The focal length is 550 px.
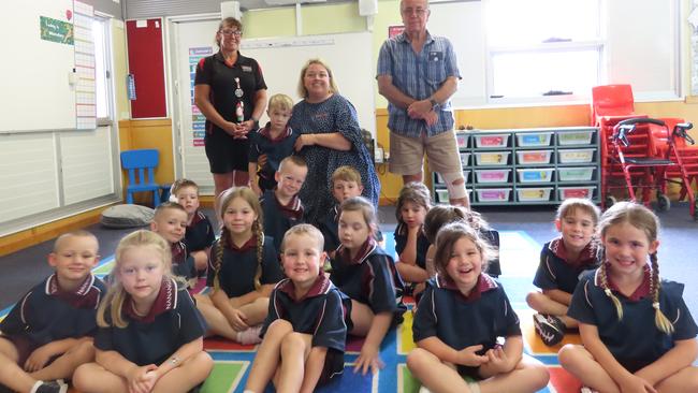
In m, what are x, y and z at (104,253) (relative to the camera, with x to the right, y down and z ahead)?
(-1.70, 0.40, 3.84)

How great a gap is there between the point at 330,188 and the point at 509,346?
1.47m

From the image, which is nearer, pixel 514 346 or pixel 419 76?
pixel 514 346

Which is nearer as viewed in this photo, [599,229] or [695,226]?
[599,229]

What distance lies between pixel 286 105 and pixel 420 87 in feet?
2.49

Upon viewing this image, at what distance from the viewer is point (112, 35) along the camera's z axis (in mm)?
5570

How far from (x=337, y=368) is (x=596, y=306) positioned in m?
0.82

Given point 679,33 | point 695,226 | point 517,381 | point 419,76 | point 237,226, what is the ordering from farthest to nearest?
point 679,33 > point 695,226 > point 419,76 > point 237,226 > point 517,381

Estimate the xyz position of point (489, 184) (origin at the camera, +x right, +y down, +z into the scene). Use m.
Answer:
(1.30, -0.11, 5.11)

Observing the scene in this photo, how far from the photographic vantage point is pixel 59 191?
15.4ft

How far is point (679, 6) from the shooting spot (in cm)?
494

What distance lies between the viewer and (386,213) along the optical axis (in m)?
5.15

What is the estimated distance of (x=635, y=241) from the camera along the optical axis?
1.60 metres

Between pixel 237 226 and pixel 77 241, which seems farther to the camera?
pixel 237 226

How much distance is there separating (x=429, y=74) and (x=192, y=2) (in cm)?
354

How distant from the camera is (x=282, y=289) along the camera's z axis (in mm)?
1815

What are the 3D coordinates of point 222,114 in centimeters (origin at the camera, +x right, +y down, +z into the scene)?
(-74, -48, 324)

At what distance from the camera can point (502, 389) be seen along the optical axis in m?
1.59

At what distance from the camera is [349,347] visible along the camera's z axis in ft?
6.77

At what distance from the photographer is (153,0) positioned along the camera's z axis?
18.7ft

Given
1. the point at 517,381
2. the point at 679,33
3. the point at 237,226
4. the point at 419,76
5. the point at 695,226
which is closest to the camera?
the point at 517,381

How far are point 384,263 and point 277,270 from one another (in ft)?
1.60

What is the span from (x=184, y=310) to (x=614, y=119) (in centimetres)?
427
